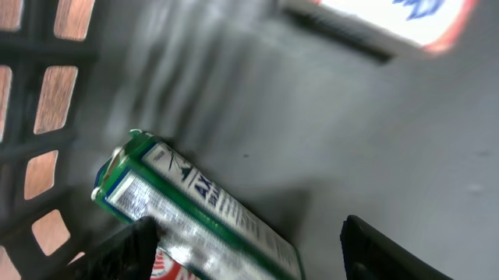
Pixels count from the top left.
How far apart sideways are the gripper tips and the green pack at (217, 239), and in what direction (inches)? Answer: 0.4 left
